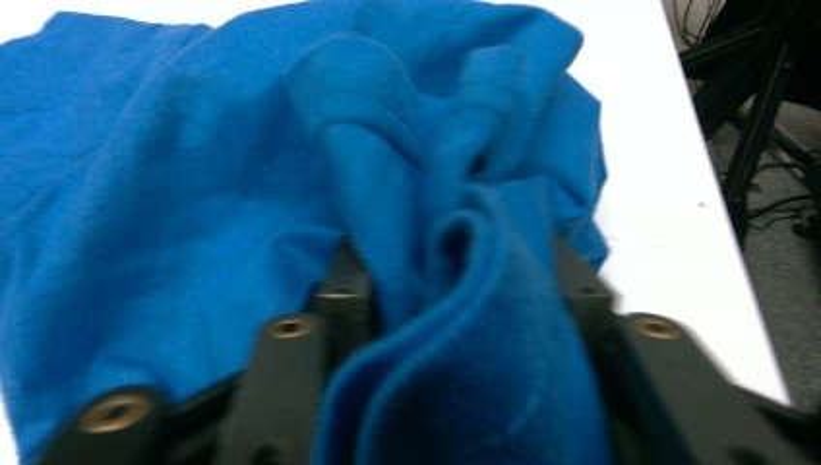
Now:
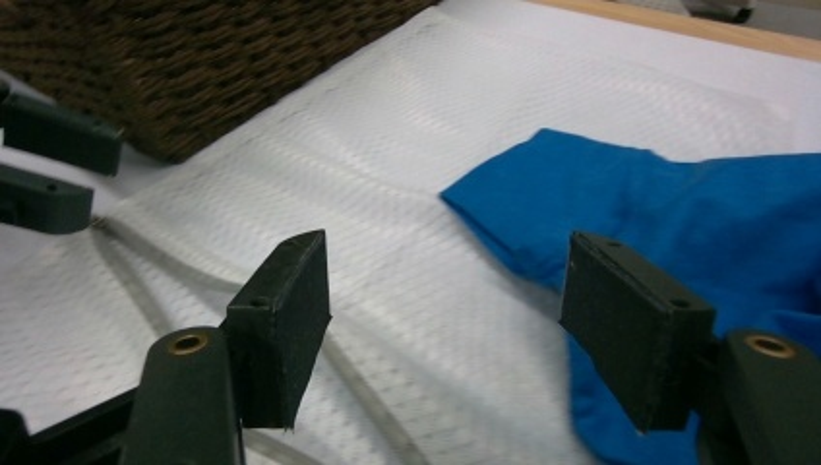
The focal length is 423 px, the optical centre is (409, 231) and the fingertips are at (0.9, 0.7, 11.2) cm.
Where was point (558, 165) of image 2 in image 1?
[67, 64]
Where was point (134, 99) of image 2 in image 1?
out of view
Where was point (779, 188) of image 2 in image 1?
[285, 50]
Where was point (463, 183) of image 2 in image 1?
out of view
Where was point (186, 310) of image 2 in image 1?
out of view
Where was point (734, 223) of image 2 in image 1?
[236, 108]
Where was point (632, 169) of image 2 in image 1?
[161, 52]
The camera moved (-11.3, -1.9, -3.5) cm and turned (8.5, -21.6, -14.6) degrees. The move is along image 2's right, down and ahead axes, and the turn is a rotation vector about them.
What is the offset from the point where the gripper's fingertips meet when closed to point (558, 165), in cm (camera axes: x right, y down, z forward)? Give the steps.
In image 1: (67, 64)
Lens distortion: small
With the camera's turn undone = (67, 64) rotated by (-8.5, 21.6, 14.6) degrees = (317, 109)
Parallax in x = 317 - 558 = -241 px
Pixels from centre = 317 - 409 = -92 px
Depth = (focal length * move right - pixels from centre * move ahead) / parallax = (423 * (-11.3) - (-92) * (-3.5)) / (-241) = (-4779.9 - 322) / (-241) = -5101.9 / (-241) = 21.2 cm
Right of the camera = (x - centre x) * depth / focal length = (558 - 409) * 21.2 / 423 = 7.5 cm
Down from the camera = (y - centre y) * depth / focal length = (165 - 231) * 21.2 / 423 = -3.3 cm
Offset = (right, down, depth) - fingertips = (7.5, -3.3, 21.2) - (0.9, 0.7, 11.2) = (6.6, -4.0, 10.0) cm
Between the fingers? no
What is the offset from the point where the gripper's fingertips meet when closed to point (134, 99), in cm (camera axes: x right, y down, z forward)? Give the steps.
In image 1: out of view, so can't triangulate
Estimated depth: about 22.2 cm
Right of the camera: about -14.6 cm
Down from the camera: about -7.0 cm
Offset = (right, down, depth) - fingertips = (-14.6, -7.0, 22.2) - (0.9, 0.7, 11.2) = (-15.5, -7.7, 11.0) cm
Between the fingers? no
